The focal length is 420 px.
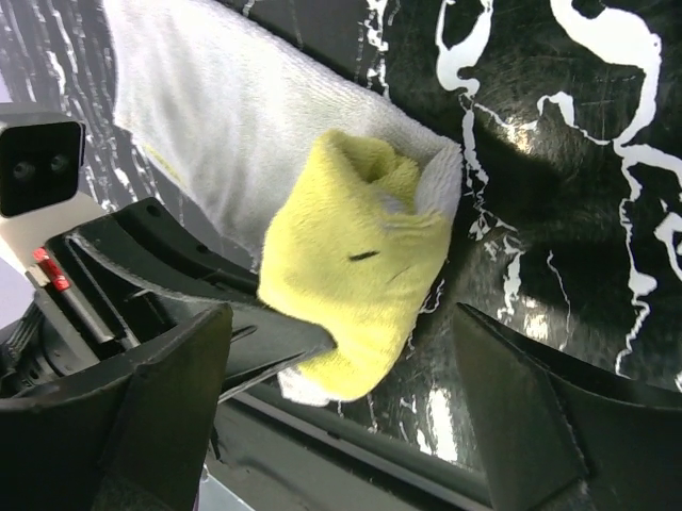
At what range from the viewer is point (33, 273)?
172 mm

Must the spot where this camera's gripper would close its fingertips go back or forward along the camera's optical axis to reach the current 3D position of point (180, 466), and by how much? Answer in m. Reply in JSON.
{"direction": "back", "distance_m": 0.047}

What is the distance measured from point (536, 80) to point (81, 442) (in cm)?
14.5

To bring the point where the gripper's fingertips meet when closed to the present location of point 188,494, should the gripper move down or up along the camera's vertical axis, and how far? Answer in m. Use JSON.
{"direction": "down", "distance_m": 0.041}

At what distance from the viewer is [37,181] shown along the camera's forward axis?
188mm

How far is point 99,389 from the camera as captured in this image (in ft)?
0.25

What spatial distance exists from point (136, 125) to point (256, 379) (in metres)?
0.22

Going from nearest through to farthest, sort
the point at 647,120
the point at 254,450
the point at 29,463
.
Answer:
the point at 29,463 < the point at 647,120 < the point at 254,450

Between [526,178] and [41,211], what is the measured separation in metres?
0.21

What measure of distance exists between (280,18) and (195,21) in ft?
0.21

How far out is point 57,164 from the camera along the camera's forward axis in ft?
0.64

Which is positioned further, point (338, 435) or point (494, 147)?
point (338, 435)

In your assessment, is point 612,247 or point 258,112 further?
point 258,112

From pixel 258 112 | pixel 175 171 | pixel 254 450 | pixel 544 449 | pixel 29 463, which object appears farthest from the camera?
pixel 254 450

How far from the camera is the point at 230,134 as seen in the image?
238 millimetres

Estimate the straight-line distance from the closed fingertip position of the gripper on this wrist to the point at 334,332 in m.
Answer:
0.02

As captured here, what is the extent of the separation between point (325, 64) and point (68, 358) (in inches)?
7.19

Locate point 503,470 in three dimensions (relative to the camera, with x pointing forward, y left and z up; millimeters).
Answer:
(101, -38, -51)

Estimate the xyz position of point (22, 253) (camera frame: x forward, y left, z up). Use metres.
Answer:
(0.175, 0.137, 0.003)

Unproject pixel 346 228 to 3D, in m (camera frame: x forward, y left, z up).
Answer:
(0.139, -0.001, 0.011)

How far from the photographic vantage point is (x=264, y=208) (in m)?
0.24

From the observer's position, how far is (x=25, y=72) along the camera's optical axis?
489mm

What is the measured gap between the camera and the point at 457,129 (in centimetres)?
15.0

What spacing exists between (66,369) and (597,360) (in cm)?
23.3

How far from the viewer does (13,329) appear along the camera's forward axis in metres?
0.23

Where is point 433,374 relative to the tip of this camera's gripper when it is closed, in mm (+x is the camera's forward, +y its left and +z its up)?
(47, -43, -34)

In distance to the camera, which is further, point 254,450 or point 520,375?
point 254,450
